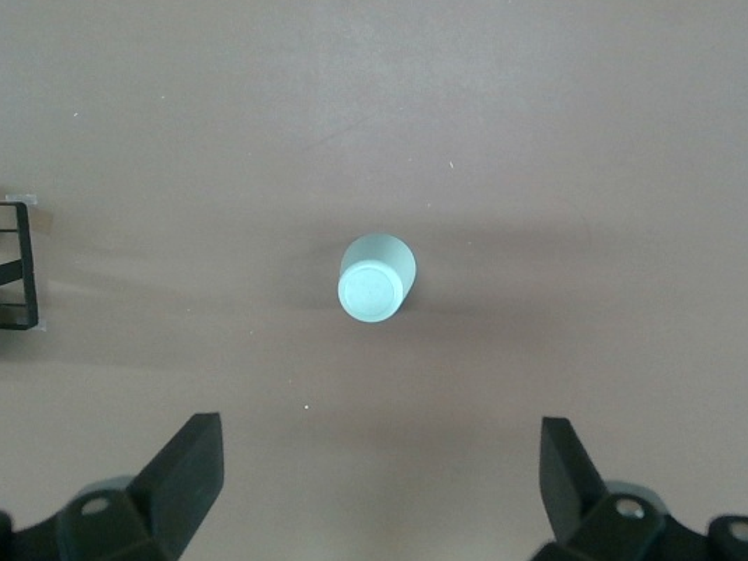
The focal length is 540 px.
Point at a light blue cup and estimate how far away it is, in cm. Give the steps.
Position in the image: (378, 273)
Opposite edges: (341, 266), (409, 289)
Apparent span = √((409 - 341)² + (289 - 266)²) = 72 px
Real span ≈ 6.4 cm
Depth = focal length · real span / apparent span = 540 · 6.4 / 72 = 48.0 cm
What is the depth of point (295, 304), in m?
0.56
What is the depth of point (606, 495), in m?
0.11
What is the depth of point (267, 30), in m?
0.51
